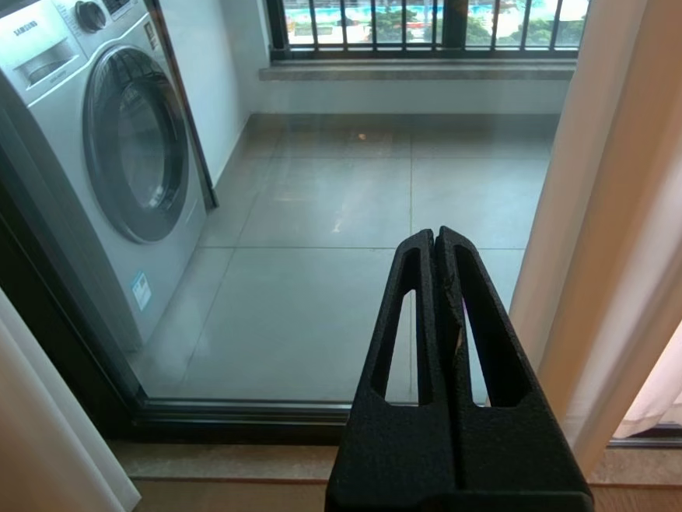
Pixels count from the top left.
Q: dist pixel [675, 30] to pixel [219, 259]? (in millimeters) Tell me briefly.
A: Estimated: 1130 millimeters.
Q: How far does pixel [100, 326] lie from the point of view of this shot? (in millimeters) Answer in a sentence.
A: I'd estimate 1014 millimeters.
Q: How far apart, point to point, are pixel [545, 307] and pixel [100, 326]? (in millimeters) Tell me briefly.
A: ~832 millimeters
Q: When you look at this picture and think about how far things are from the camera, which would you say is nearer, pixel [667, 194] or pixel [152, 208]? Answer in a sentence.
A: Pixel [667, 194] is the nearer one.
